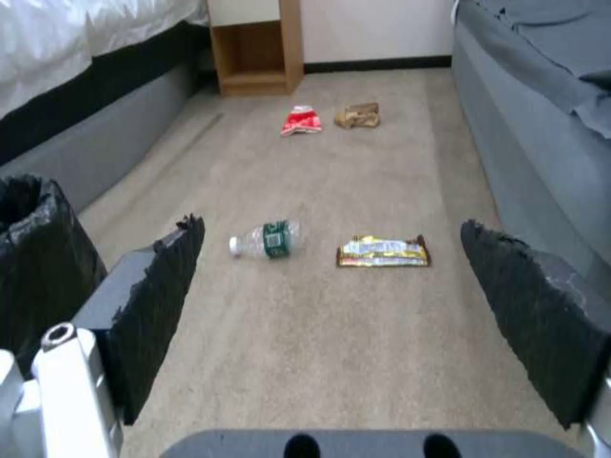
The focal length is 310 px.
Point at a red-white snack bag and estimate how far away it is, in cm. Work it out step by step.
Position in the image: (302, 119)
Edges: (285, 121), (319, 117)
Apparent size = sqrt((319 - 285)**2 + (121 - 117)**2) = 34 px
Actual size ~ 14.2 cm
Depth = focal length * actual size / apparent size = 310 * 14.2 / 34 = 129.5 cm
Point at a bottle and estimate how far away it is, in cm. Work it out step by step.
Position in the image: (272, 240)
Edges: (229, 249), (299, 235)
Apparent size = sqrt((299 - 229)**2 + (249 - 235)**2) = 71 px
Actual size ~ 17.6 cm
Depth = focal length * actual size / apparent size = 310 * 17.6 / 71 = 76.8 cm
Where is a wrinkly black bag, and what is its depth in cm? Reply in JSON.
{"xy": [51, 266], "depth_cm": 44.0}
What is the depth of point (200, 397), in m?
0.532
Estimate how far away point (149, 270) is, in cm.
8.8
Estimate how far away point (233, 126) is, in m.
1.389
